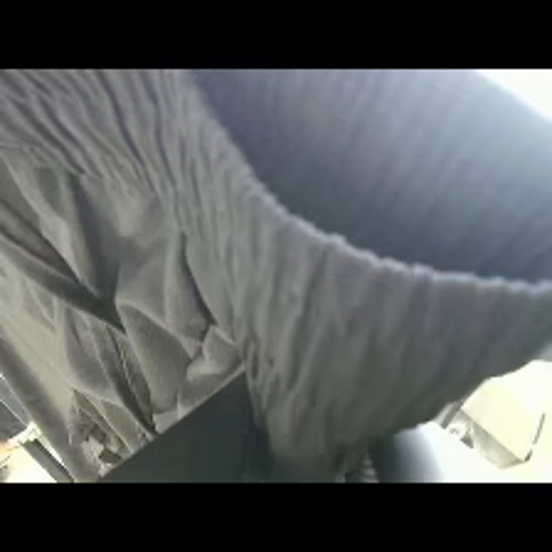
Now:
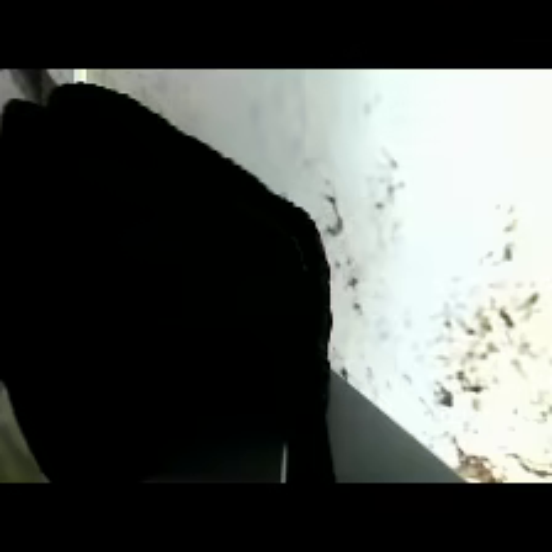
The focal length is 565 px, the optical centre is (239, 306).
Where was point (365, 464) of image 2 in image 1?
on the gripper
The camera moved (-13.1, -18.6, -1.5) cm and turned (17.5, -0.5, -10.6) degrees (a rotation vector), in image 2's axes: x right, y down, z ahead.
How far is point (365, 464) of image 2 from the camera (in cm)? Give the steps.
Same point in image 1: it moves with the camera, so can't triangulate
Estimated depth ≈ 10.5 cm
